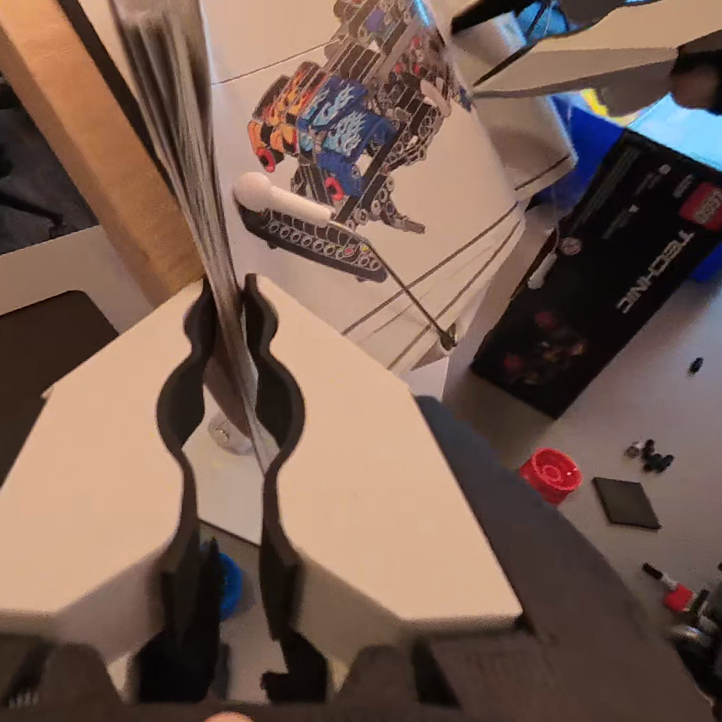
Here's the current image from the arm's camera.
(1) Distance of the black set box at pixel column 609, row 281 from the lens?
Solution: Approximately 39.1 centimetres.
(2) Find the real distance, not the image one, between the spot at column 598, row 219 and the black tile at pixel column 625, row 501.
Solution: My estimate is 18.5 centimetres.
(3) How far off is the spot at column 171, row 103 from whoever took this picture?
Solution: Around 12.6 centimetres.
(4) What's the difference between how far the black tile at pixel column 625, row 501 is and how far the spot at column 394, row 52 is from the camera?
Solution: Roughly 22.4 centimetres farther from the camera.
